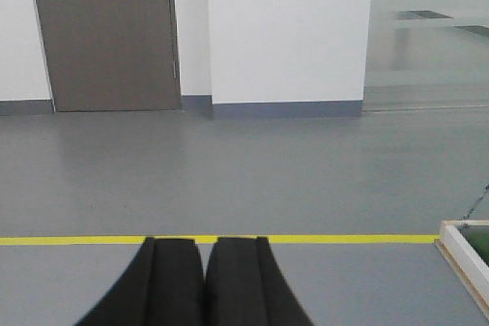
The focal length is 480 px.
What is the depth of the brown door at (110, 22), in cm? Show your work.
Real span ≈ 90.9 cm
Opposite edges: (40, 27), (174, 18)
Apparent span = √((174 - 40)² + (27 - 18)²) = 134 px
Distance from the camera = focal length · real span / apparent span = 480 · 90.9 / 134 = 325.6 cm
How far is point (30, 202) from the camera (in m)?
2.172
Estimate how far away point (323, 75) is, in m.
2.981
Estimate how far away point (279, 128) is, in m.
2.914
